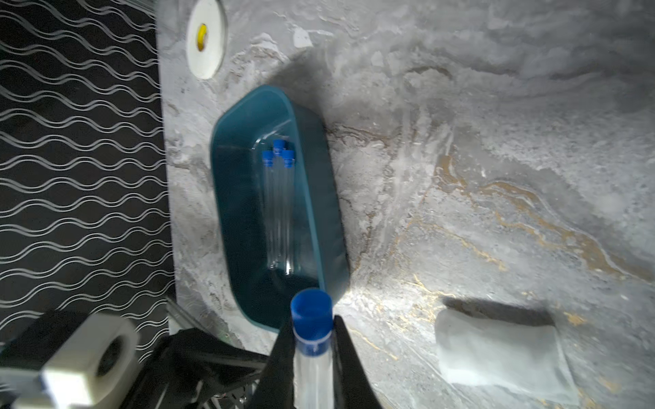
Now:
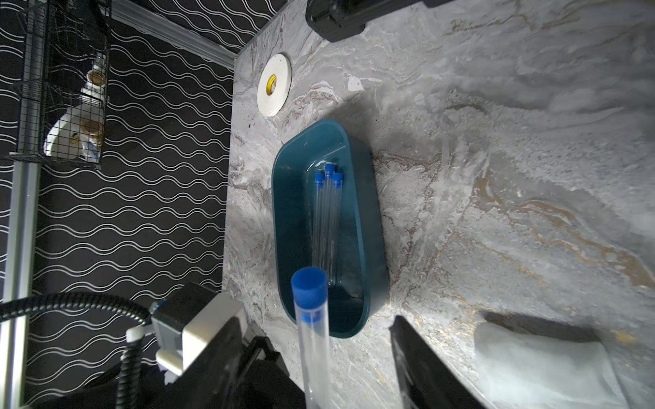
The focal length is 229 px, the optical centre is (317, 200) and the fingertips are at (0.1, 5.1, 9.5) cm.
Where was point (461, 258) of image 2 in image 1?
[422, 243]
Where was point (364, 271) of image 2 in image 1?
[319, 263]
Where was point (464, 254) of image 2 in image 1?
[425, 240]
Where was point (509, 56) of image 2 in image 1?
[479, 4]
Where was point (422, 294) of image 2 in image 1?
[382, 281]
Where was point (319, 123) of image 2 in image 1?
[260, 90]
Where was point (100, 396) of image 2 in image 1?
out of view
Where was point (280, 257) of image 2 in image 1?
[227, 247]
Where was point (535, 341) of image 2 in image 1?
[492, 325]
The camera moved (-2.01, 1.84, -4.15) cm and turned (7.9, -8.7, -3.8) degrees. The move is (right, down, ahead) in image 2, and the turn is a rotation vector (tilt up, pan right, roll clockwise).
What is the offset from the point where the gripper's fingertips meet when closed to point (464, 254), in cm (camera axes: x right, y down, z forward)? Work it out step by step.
Same point in image 1: (425, 240)
Lens distortion: small
Without the rotation = (425, 240) rotated by (-7.9, 8.7, 3.8) degrees = (472, 288)
Disparity in y = 288 − 254 = 34 px
Pixels from centre = 288 − 200 = 88 px
Depth = (focal length × move down − pixels from centre × move ahead) ÷ disparity = (229 × 1.84 − 88 × (-4.15)) ÷ 34 = (421.36 − (-365.2)) ÷ 34 = 786.56 ÷ 34 = 23.1 cm
Right of the camera ≈ 14.9 cm
Down from the camera ≈ 5.1 cm
Offset = (right, down, depth) − fingertips = (14.9, 5.1, 23.1) − (0.1, 5.1, 9.5) = (14.8, 0.0, 13.6) cm
Between the fingers? no
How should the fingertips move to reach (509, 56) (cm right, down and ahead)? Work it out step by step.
Same point in image 1: (479, 4)
Lens distortion: small
Without the rotation = (479, 4) rotated by (-7.9, 8.7, 3.8) degrees = (529, 45)
Disparity in x = 529 − 509 = 20 px
Pixels from centre = 529 − 317 = 212 px
Depth = (focal length × move right − pixels from centre × move ahead) ÷ disparity = (229 × (-2.01) − 212 × (-4.15)) ÷ 20 = (-460.29 − (-879.8)) ÷ 20 = 419.51 ÷ 20 = 21.0 cm
Right of the camera ≈ 17.6 cm
Down from the camera ≈ -12.4 cm
Offset = (right, down, depth) − fingertips = (17.6, -12.4, 21.0) − (0.1, 5.1, 9.5) = (17.5, -17.5, 11.5) cm
Between the fingers? no
